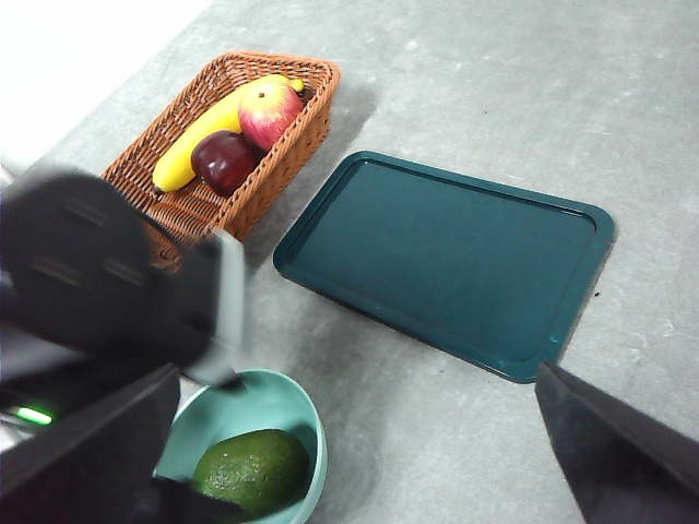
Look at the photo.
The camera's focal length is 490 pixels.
Report the depth value at the banana at pixel column 208, row 131. Report lengths in cm. Use a full sentence. In camera coordinates, the banana at pixel column 208, row 131 has a depth of 55.0 cm.
Q: distance between the banana at pixel column 208, row 131 and the dark green tray at pixel column 448, row 263 (cm)? Use a full sentence. The vector from the banana at pixel column 208, row 131 to the dark green tray at pixel column 448, row 263 has a length of 31.4 cm.
If I'm looking through this camera, how far away is point column 615, row 352 (cm)? Use a full sentence. Point column 615, row 352 has a depth from the camera of 34.1 cm.
the depth at point column 587, row 218 (cm)? Use a full sentence. Seen from the camera, point column 587, row 218 lies at a depth of 40.0 cm.
Where along the depth axis is the dark green tray at pixel column 448, row 263, counting from the camera (cm)? Use a full sentence. From where the picture was taken, the dark green tray at pixel column 448, row 263 is about 41.7 cm away.
Along the viewing direction, how far away is point column 287, row 118 (cm)? Use a full sentence. Point column 287, row 118 has a depth from the camera of 50.0 cm.
Ranking point column 139, row 104 and point column 104, row 235 by distance from the camera, which comes out farther? Use a full sentence. Comparing point column 104, row 235 and point column 139, row 104, the more distant object is point column 139, row 104.
